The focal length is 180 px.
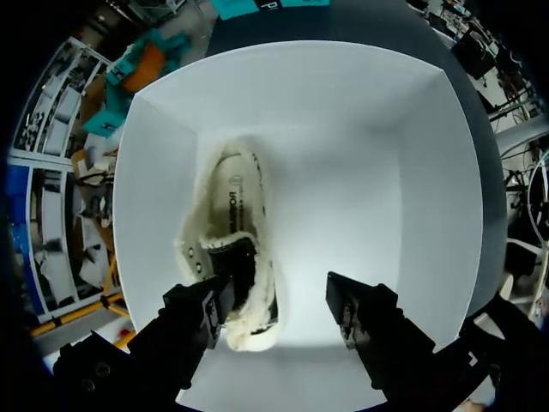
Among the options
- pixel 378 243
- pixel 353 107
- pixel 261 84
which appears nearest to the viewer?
pixel 261 84

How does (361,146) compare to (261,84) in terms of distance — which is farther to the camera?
(361,146)

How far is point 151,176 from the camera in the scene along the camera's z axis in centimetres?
15.5

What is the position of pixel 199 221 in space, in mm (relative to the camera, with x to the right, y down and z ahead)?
(-82, 11, 173)

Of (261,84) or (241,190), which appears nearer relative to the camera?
(261,84)

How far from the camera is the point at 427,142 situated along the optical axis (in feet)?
0.432

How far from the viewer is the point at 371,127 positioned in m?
0.212

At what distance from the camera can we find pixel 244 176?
0.202 metres

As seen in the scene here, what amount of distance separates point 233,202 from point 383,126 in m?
0.227

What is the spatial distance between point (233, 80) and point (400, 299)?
12.78 inches

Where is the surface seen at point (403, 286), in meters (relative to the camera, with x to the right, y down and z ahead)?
(0.167, 0.101, 0.187)

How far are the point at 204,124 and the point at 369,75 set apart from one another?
8.15 inches

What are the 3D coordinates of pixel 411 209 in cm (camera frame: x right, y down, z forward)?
(16.3, -0.1, 18.2)

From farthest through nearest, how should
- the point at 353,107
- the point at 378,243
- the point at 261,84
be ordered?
the point at 378,243 > the point at 353,107 > the point at 261,84

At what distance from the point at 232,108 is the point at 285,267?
0.676 feet

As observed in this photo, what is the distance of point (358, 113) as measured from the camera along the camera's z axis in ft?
0.608

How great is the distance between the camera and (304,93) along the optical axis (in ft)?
0.508

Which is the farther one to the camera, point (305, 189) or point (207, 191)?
point (305, 189)

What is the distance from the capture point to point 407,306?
16.8 centimetres

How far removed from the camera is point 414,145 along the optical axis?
0.157 meters

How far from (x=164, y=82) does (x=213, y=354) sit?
0.374 metres

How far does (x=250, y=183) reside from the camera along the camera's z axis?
0.645 feet

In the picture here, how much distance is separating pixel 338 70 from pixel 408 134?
0.119 meters
